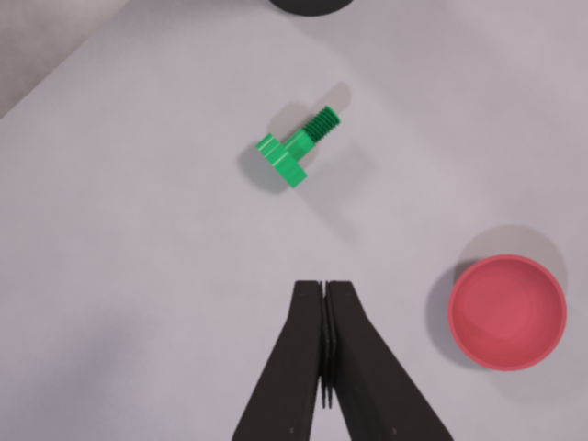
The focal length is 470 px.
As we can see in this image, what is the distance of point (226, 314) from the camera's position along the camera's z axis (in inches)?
13.11

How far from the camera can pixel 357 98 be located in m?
0.33

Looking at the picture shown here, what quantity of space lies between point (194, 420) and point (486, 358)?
20.7cm

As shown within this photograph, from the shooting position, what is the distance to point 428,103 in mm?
325

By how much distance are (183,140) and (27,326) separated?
0.18 meters

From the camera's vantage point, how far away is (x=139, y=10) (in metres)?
0.33

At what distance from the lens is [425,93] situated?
0.33 metres

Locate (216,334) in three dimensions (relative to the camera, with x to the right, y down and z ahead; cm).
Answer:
(-5.5, 8.2, 33.4)

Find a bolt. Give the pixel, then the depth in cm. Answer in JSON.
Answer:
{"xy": [298, 146], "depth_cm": 30.2}

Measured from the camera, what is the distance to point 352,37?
0.33 m

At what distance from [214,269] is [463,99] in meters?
0.21

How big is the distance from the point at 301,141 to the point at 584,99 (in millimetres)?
198

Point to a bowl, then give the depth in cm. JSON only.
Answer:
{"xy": [507, 312], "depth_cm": 32.1}

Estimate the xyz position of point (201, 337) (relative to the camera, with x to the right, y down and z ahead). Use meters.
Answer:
(-0.066, 0.084, 0.334)

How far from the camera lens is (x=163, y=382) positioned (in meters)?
0.34

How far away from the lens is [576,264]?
322mm
